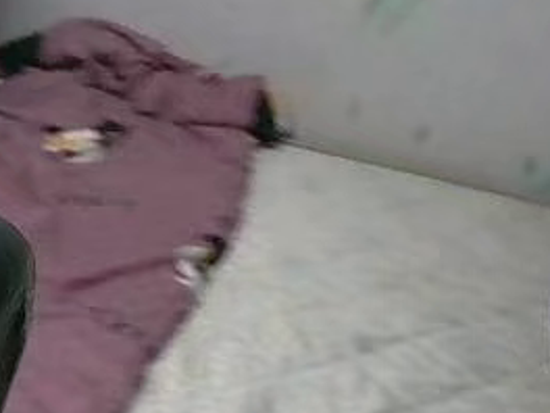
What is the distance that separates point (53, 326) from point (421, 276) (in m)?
0.493

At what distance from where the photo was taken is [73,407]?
66.9cm

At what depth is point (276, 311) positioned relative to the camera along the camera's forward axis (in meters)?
0.918

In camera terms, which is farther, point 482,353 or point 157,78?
point 157,78

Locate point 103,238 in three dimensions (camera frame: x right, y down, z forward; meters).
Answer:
(-0.191, 0.035, 0.926)

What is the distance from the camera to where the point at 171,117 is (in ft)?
4.208

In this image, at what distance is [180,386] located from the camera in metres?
0.762

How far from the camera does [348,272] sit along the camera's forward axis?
1035 mm

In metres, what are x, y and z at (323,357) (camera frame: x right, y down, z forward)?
(0.048, 0.152, 0.853)

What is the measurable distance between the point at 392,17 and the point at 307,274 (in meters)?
0.529

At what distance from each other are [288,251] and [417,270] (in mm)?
169

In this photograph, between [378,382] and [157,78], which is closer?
[378,382]

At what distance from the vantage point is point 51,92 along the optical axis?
124.5cm

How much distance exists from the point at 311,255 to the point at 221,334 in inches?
9.28

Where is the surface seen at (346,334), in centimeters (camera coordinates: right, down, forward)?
(7.5, 13.6, 90.3)

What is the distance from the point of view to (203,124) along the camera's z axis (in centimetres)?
127.6

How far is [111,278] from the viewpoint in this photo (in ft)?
2.816

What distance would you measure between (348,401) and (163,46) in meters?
0.788

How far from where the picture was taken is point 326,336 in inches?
35.08

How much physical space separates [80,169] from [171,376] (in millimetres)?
383

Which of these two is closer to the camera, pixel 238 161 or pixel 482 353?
pixel 482 353
